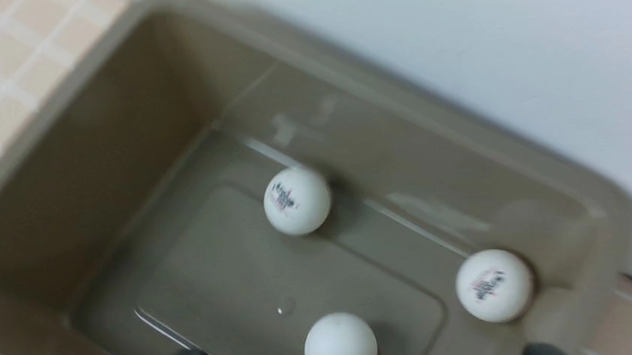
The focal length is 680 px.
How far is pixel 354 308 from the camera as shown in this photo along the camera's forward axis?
391mm

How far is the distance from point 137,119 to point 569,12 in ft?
0.849

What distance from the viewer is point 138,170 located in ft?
1.404

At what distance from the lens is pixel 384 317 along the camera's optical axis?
38.6cm

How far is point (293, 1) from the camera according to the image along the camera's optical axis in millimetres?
372

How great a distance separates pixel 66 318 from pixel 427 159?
0.791ft

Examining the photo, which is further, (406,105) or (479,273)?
(479,273)

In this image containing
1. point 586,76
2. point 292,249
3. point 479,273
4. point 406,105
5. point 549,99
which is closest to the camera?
point 586,76

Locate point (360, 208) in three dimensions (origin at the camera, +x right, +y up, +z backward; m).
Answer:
(0.028, -0.019, -0.418)

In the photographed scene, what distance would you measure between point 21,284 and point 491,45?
285 millimetres

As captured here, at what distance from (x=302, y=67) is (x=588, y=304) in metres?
0.180

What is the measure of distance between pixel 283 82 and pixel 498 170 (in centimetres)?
12.7

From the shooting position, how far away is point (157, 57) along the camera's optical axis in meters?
0.402

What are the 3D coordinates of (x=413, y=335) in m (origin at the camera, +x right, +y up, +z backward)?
(0.055, -0.090, -0.379)

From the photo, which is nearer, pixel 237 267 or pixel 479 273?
pixel 479 273

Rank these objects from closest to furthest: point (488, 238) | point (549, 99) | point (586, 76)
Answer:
point (586, 76), point (549, 99), point (488, 238)

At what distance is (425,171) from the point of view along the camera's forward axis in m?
0.363

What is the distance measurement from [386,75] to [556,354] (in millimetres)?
278

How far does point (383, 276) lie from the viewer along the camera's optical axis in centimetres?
39.7

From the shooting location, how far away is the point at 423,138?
0.337 m

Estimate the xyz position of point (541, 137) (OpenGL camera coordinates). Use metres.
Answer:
(0.108, 0.019, -0.323)

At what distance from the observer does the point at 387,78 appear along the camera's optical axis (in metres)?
0.346

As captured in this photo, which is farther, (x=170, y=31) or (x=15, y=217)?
(x=170, y=31)
